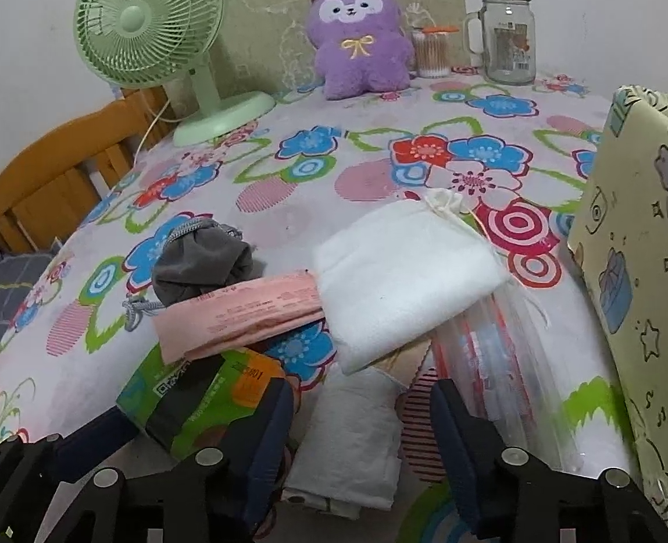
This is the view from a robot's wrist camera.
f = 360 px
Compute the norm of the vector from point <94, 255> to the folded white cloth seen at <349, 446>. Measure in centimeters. 32.4 centimeters
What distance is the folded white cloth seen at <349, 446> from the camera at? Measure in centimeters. 10.8 centimeters
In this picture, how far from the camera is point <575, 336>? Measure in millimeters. 131 millimeters
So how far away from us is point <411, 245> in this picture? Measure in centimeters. 14.4 centimeters
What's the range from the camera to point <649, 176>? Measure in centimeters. 7.8 centimeters
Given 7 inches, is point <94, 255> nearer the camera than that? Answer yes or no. No
